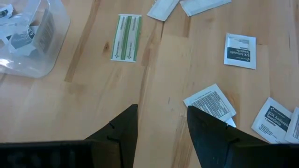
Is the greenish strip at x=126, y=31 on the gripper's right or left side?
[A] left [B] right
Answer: A
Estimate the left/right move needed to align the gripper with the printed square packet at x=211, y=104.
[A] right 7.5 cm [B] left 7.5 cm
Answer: A
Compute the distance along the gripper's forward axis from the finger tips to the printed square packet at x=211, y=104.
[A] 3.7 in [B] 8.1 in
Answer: A
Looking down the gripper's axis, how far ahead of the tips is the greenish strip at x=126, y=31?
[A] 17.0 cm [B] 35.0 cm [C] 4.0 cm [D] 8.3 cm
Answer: A
